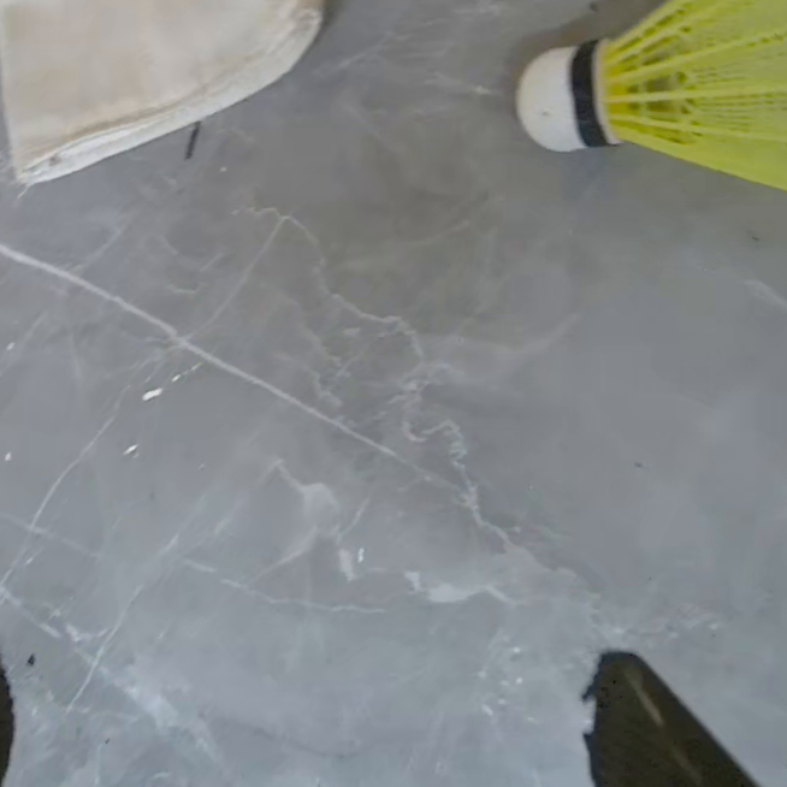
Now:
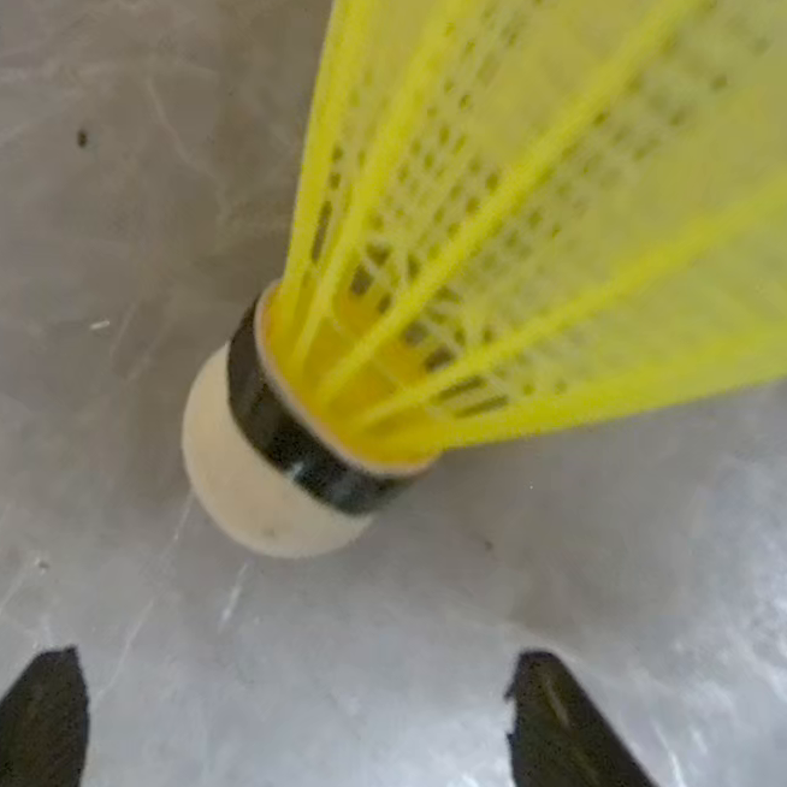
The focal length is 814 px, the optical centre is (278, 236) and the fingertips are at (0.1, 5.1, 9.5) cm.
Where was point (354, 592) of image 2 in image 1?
[673, 250]
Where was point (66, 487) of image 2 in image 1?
[528, 167]
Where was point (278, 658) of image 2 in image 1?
[618, 274]
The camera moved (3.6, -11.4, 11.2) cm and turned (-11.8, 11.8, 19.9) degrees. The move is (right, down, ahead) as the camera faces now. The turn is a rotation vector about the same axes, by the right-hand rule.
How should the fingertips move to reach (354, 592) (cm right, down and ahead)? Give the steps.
Match in image 1: (673, 250)
Lens distortion: small
Without the rotation = (673, 250) rotated by (11.8, -11.8, -19.9) degrees = (448, -15)
Parallax in y = -15 − 592 = -607 px
Pixels from centre = -15 − 236 = -251 px
Depth = (focal length × move down − pixels from centre × move ahead) / parallax = (814 × (-11.4) − (-251) × 11.2) / (-607) = (-9279.6 − (-2811.2)) / (-607) = -6468.4 / (-607) = 10.7 cm
Right of the camera ≈ 1.0 cm
Down from the camera ≈ 4.4 cm
From the fingertips = (right, down, depth) − fingertips = (1.0, 4.4, 10.7) − (0.1, 5.1, 9.5) = (0.9, -0.7, 1.2) cm
Is that point where the fingertips would close? maybe
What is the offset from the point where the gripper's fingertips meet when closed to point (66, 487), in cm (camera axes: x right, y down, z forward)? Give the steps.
Match in image 1: (528, 167)
Lens distortion: small
Without the rotation = (528, 167) rotated by (11.8, -11.8, -19.9) degrees = (296, -53)
Parallax in y = -53 − 487 = -540 px
Pixels from centre = -53 − 236 = -289 px
Depth = (focal length × move down − pixels from centre × move ahead) / parallax = (814 × (-11.4) − (-289) × 11.2) / (-540) = (-9279.6 − (-3236.8)) / (-540) = -6042.8 / (-540) = 11.2 cm
Right of the camera ≈ -2.9 cm
Down from the camera ≈ 3.2 cm
From the fingertips = (right, down, depth) − fingertips = (-2.9, 3.2, 11.2) − (0.1, 5.1, 9.5) = (-3.0, -1.9, 1.7) cm
Is that point where the fingertips would close? no
